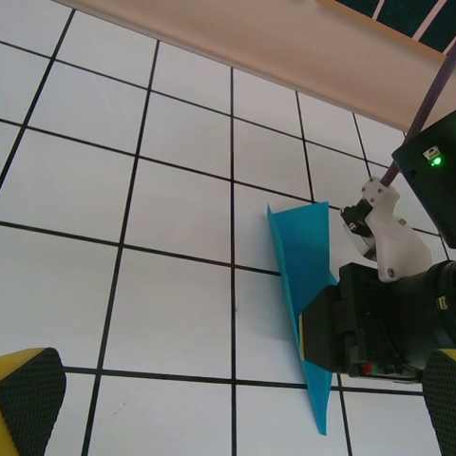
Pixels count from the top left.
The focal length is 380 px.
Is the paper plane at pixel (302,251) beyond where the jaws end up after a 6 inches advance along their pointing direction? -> Yes.
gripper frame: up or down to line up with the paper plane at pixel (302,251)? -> Down.
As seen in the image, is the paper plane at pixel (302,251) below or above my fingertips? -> Above.
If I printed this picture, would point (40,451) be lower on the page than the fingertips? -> Yes.
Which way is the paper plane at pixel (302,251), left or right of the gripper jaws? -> right
